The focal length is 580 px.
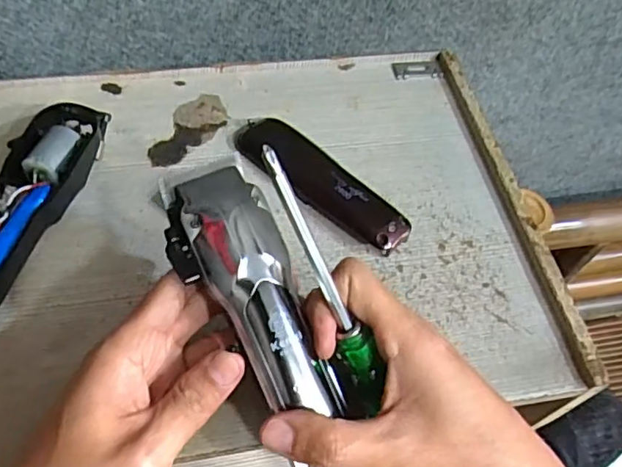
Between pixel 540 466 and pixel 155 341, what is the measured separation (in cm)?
19.5

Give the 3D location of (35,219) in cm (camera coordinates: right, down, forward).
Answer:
(-17.3, -0.9, 35.9)

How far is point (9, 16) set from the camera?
0.438 m

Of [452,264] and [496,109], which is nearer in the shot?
[452,264]

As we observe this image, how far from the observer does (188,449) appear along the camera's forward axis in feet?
1.040

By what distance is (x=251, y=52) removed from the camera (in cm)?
51.7

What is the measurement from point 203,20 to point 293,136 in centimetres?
13.8

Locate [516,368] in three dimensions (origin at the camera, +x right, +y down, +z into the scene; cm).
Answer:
(12.6, 8.3, 36.2)

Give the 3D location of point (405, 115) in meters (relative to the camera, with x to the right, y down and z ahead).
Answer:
(0.076, -0.095, 0.472)

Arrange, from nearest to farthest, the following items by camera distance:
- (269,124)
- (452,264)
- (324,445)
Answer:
(324,445), (452,264), (269,124)

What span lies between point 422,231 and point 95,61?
30.8 centimetres

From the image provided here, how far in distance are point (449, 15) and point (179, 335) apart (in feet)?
1.297

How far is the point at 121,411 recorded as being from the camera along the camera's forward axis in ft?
0.866

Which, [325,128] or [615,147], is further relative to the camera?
[615,147]

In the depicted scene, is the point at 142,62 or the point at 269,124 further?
the point at 142,62

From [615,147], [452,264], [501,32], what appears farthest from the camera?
[615,147]

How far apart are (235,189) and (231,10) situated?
9.71 inches

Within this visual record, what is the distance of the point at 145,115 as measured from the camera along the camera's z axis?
44.4 cm

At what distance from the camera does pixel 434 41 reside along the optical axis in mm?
555

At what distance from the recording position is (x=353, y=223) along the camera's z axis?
39.7 cm

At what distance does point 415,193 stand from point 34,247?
26.4 cm

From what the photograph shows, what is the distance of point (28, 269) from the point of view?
1.193 feet

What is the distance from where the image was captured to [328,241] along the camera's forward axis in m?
0.401
